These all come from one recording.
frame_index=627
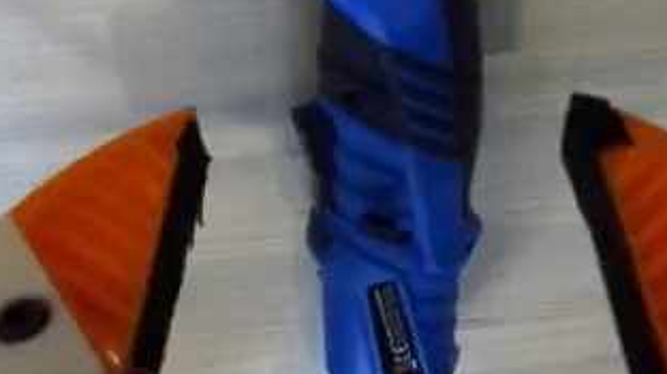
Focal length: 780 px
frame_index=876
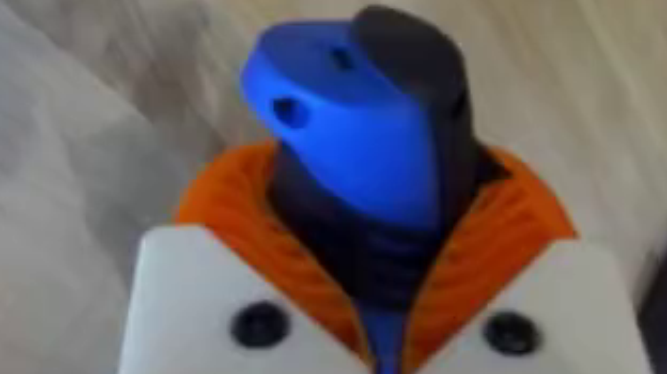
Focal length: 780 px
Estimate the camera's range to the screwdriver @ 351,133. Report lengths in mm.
The distance between the lens and the screwdriver @ 351,133 is 149 millimeters.
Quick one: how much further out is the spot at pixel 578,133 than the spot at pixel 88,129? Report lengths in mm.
Depth-wise, the spot at pixel 578,133 exceeds the spot at pixel 88,129 by 169 millimeters.
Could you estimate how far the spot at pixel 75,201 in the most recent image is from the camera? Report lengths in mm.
The camera sees the spot at pixel 75,201 in the most recent image at a depth of 250 millimeters.
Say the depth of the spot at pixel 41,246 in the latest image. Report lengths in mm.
Relative to the camera, the spot at pixel 41,246 in the latest image sits at a depth of 246 millimeters.
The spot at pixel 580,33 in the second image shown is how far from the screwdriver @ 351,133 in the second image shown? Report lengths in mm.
The direct distance between the screwdriver @ 351,133 in the second image shown and the spot at pixel 580,33 in the second image shown works out to 294 millimeters.
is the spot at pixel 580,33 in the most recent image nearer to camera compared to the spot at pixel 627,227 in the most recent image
yes
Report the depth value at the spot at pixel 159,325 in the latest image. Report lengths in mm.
The camera sees the spot at pixel 159,325 in the latest image at a depth of 125 millimeters.
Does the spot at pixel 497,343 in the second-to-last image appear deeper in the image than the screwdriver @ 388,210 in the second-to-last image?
yes
